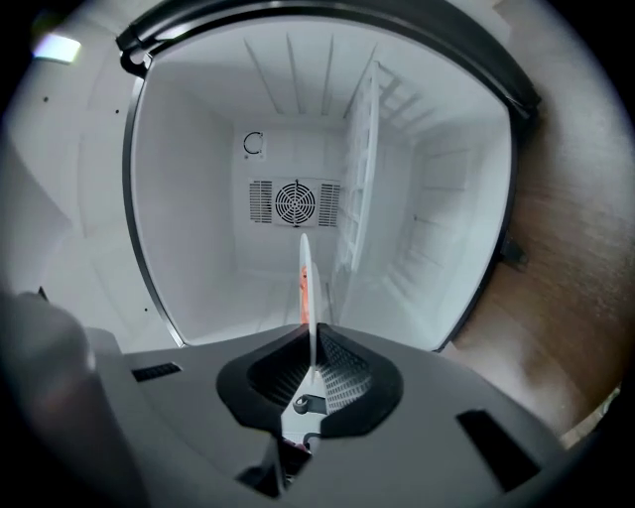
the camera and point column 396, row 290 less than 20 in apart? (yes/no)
Yes
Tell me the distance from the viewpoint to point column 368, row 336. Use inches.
About 3 in
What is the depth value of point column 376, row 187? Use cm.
About 29 cm
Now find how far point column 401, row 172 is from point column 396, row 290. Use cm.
About 27 cm
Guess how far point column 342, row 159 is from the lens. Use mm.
About 269 mm
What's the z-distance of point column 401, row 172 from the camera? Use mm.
About 276 mm
